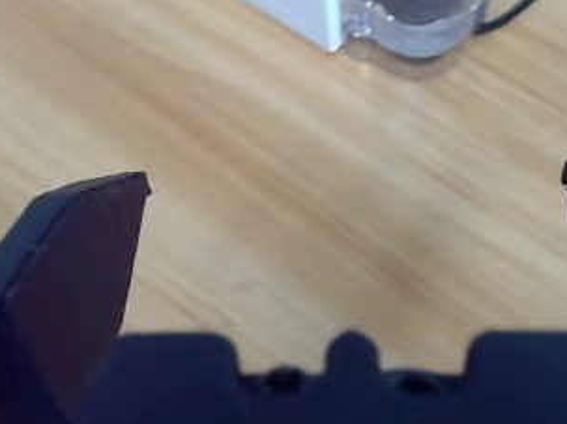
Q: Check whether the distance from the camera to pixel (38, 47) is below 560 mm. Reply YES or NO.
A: YES
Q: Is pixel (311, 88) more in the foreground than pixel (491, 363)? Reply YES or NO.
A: NO
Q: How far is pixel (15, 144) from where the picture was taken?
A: approx. 361 mm
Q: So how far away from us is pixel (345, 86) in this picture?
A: approx. 348 mm
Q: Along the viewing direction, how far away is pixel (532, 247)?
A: approx. 303 mm
